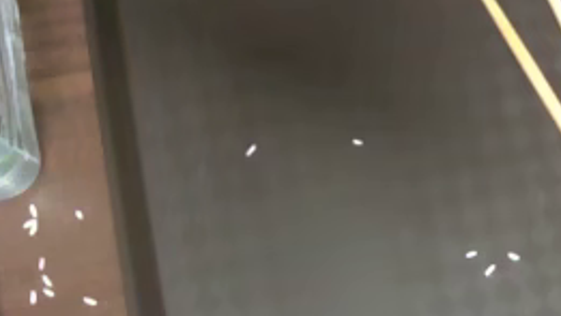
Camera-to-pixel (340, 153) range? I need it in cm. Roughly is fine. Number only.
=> 37
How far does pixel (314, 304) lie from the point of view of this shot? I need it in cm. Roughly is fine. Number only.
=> 35
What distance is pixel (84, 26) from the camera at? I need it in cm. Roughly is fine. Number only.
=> 39
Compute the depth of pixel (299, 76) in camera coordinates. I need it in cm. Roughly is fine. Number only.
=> 38
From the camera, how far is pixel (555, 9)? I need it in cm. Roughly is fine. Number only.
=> 38
